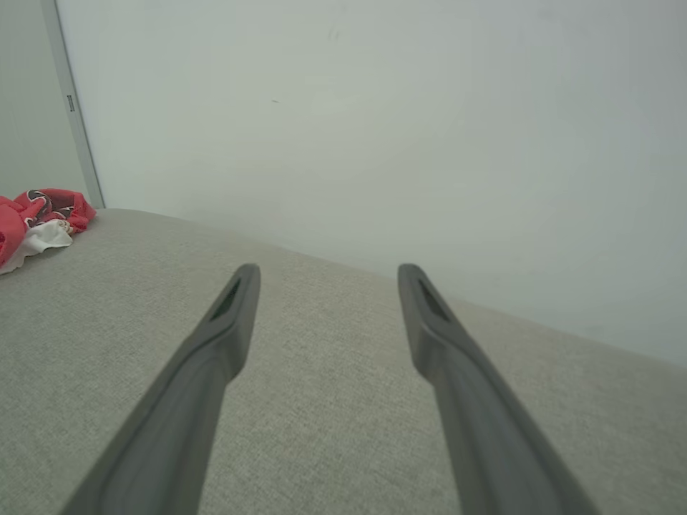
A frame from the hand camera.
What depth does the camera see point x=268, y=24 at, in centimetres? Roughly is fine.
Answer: ~52 cm
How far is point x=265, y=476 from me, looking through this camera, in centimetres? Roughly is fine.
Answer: ~17 cm
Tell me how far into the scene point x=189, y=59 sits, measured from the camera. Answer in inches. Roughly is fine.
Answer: ~24 in
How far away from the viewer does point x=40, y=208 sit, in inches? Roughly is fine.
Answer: ~15 in
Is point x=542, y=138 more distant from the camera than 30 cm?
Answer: yes
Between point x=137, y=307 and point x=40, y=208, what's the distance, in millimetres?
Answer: ~239 mm
